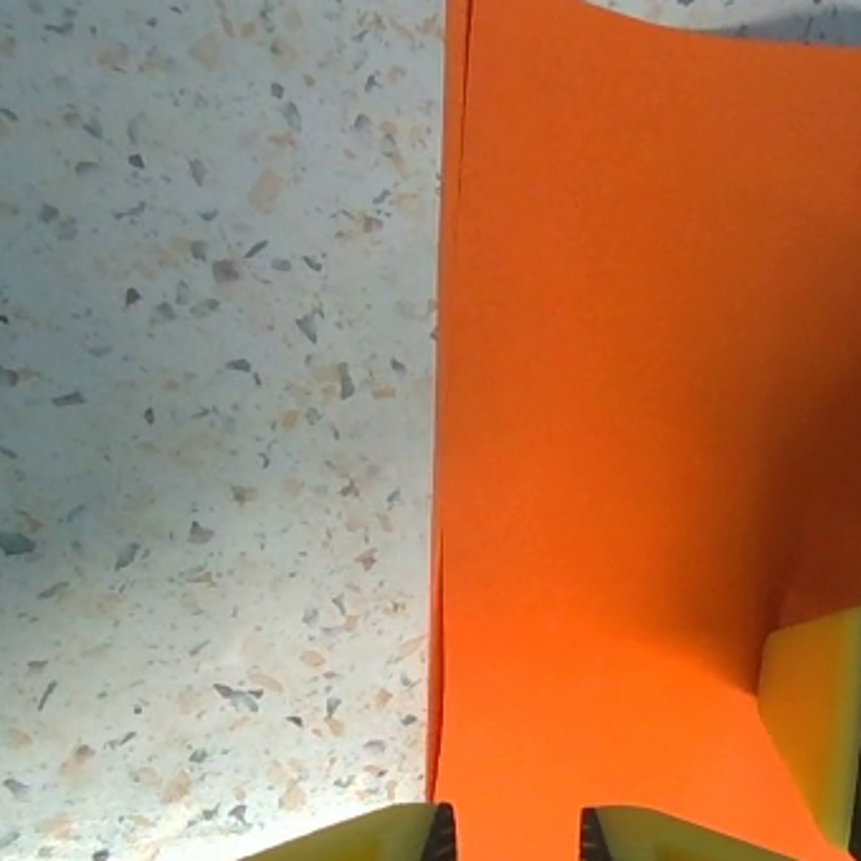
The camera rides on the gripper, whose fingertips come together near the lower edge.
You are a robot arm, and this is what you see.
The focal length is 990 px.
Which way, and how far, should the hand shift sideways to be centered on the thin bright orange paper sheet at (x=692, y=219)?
Roughly 27 mm right for the thin bright orange paper sheet at (x=692, y=219).
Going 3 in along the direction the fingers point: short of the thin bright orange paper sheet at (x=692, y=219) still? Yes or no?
yes
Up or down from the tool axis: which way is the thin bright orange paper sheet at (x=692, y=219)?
In the tool frame, the vertical direction toward the thin bright orange paper sheet at (x=692, y=219) is up.
